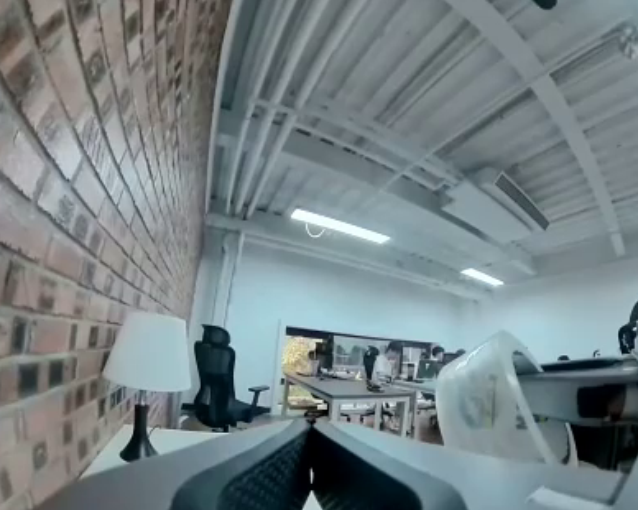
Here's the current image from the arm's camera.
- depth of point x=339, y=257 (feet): 12
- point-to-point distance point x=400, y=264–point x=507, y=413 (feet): 13
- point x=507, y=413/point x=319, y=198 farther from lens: point x=319, y=198
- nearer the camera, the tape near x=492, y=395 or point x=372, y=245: tape near x=492, y=395
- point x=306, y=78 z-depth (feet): 5
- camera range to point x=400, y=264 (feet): 13
